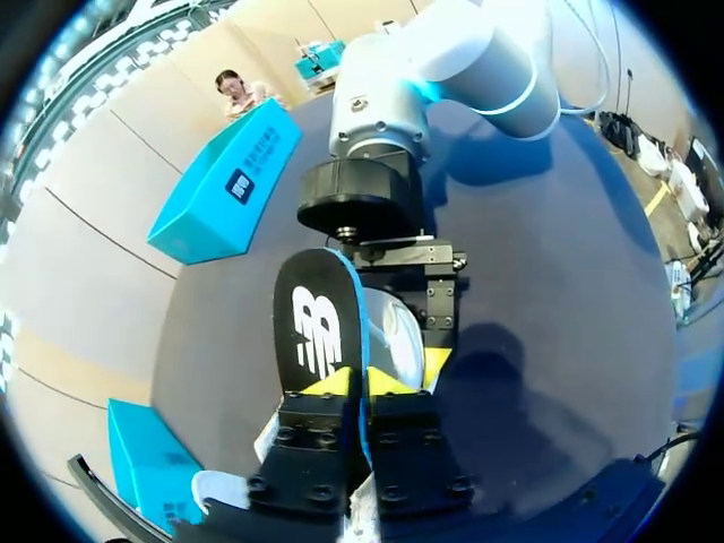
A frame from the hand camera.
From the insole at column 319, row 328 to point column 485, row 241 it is 19.6 centimeters.
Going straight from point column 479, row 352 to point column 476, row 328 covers 2.2 centimeters.
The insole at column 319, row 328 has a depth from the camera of 12.1 centimeters.
